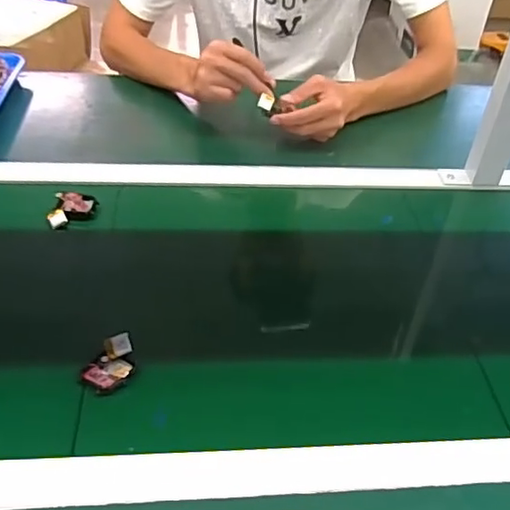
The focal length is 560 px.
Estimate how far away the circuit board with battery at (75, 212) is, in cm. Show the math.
Edge pixels: (46, 218), (97, 201)
Real size ≈ 6.4 cm
Size in pixels = √((97 - 46)² + (218 - 201)²) = 54 px
Depth = focal length · real size / size in pixels = 560 · 6.4 / 54 = 66.4 cm
